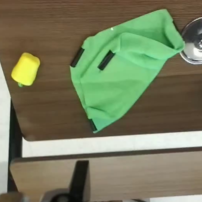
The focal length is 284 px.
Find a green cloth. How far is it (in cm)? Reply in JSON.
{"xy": [116, 76], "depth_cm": 59.5}
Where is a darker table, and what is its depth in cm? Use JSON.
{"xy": [170, 103], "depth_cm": 64.8}
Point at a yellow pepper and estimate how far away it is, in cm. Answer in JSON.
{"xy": [26, 69], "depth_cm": 53.9}
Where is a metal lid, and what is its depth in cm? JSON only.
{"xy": [199, 41], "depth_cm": 55.4}
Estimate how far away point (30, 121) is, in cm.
66.6
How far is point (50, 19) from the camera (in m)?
0.53
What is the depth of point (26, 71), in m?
0.54
